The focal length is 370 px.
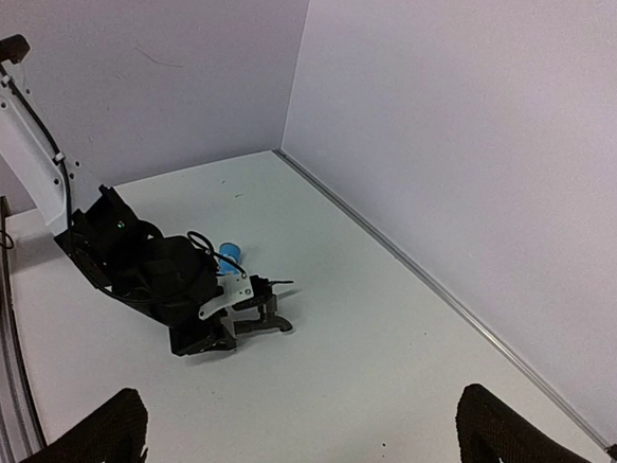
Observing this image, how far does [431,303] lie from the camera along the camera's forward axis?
0.67 m

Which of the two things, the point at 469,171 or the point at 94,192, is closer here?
the point at 94,192

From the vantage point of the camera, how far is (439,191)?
685 mm

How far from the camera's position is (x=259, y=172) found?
90.5 centimetres

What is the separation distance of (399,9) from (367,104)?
0.22 metres

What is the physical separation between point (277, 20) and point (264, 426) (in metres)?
0.84

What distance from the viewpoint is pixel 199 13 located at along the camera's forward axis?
64.9 cm

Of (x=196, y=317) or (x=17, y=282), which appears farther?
(x=17, y=282)

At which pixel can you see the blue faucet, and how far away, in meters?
[228,253], 0.621 meters

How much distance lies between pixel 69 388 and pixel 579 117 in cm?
84.3

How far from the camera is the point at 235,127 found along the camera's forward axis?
2.966 feet

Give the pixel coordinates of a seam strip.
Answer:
(437, 290)

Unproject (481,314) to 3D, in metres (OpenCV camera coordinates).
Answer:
(0.353, 0.169, 0.679)

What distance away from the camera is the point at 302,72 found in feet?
2.93

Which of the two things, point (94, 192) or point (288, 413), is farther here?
point (288, 413)

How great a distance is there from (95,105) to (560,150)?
86.1 cm

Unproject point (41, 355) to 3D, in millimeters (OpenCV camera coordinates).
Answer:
(-391, 184, 416)

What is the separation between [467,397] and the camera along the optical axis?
0.09 meters

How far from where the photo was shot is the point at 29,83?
1.657ft

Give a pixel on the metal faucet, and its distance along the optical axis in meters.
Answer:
[266,315], 0.536 meters
